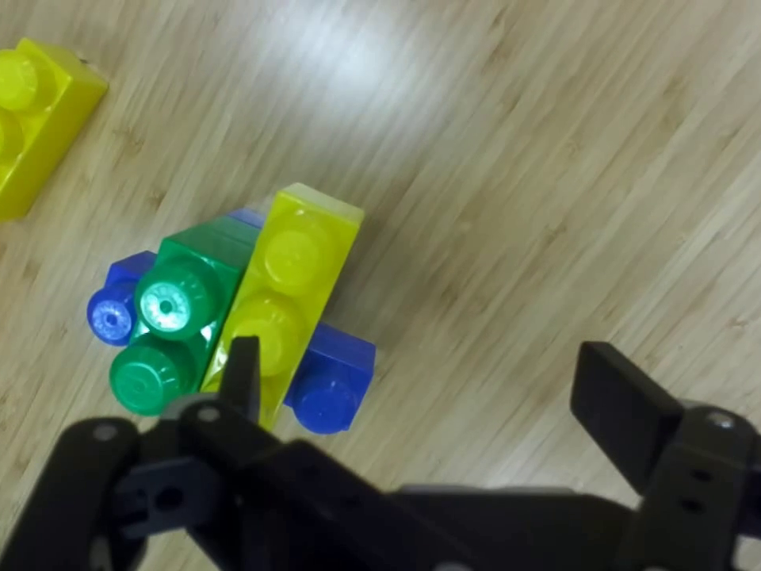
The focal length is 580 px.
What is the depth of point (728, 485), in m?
0.089
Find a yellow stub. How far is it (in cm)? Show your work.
Location: (312, 223)
Edges: (238, 286), (318, 320)
Apparent size = √((318 − 238)² + (320 − 286)²) = 87 px
Real size ≈ 3.0 cm
Distance = focal length × real size / apparent size = 580 × 3.0 / 87 = 20.0 cm
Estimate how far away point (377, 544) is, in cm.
7.4
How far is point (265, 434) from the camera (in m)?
0.107
